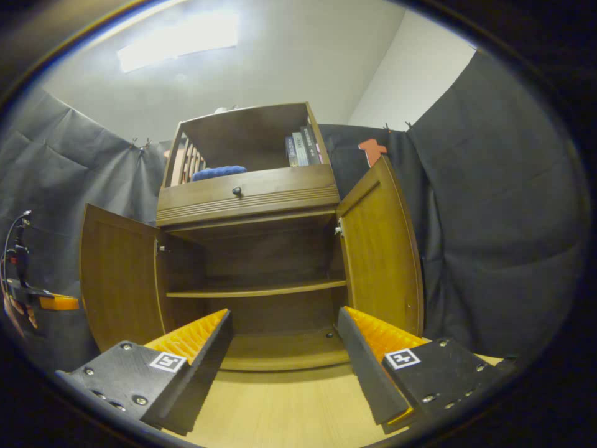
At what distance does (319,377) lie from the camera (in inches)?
16.45

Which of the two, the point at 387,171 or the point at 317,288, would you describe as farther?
the point at 317,288

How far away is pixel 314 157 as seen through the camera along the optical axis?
2.281 ft

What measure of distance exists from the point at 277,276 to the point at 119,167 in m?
1.05

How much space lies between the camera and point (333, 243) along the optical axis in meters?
0.66

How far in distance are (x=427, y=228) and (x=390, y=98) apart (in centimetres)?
148.2

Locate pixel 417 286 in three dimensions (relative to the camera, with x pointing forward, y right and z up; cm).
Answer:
(22.4, 16.3, -9.4)

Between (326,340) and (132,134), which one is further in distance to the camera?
(132,134)

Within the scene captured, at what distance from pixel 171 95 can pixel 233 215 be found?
210.8 centimetres

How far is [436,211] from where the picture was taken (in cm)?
96.5

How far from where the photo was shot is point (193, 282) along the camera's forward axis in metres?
0.65

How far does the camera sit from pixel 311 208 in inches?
21.15

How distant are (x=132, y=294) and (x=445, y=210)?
138.4 cm

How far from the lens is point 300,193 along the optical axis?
541 mm

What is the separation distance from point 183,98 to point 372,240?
236.2 cm

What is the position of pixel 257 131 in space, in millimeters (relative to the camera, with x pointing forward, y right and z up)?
(866, -193, 514)

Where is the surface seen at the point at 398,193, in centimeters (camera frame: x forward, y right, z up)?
(26.3, 14.6, 5.1)

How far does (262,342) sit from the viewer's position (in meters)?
0.69

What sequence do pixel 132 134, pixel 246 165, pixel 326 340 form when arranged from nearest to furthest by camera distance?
1. pixel 326 340
2. pixel 246 165
3. pixel 132 134

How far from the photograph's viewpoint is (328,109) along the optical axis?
7.037 ft

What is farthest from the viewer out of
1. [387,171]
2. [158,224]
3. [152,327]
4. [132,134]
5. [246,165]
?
[132,134]

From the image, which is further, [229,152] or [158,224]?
[229,152]

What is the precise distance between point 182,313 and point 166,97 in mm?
2317
